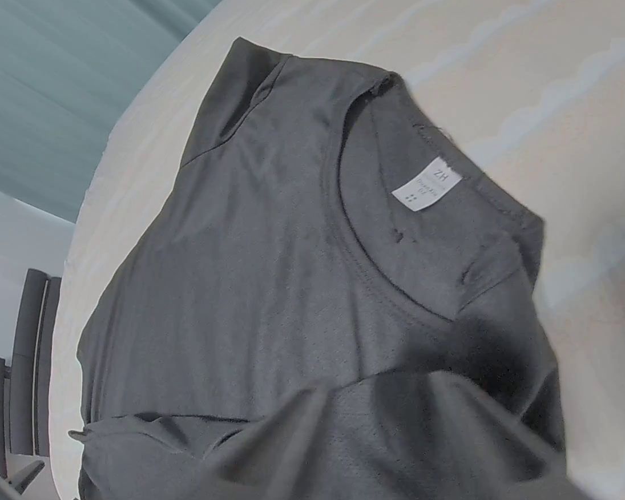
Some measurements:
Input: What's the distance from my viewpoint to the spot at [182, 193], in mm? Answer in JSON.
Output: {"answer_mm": 314}
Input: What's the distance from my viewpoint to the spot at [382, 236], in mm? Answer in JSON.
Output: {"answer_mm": 148}
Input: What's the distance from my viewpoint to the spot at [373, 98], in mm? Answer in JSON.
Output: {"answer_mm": 177}
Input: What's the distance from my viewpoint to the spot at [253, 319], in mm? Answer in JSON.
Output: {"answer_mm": 190}
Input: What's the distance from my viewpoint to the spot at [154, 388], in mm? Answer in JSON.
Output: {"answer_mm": 250}
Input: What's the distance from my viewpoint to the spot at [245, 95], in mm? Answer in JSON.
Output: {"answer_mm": 275}
